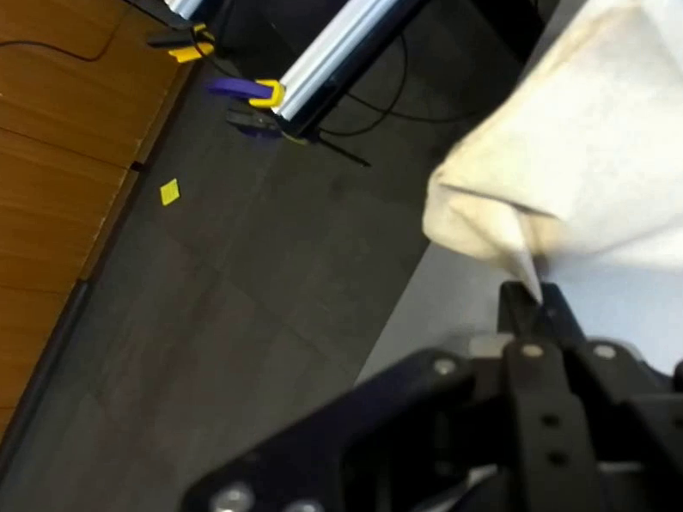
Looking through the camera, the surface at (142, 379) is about 2.2 meters away.
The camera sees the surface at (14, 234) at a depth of 2.2 meters.
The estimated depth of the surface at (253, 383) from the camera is 1.8 meters.
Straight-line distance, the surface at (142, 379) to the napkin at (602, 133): 2.2 meters.
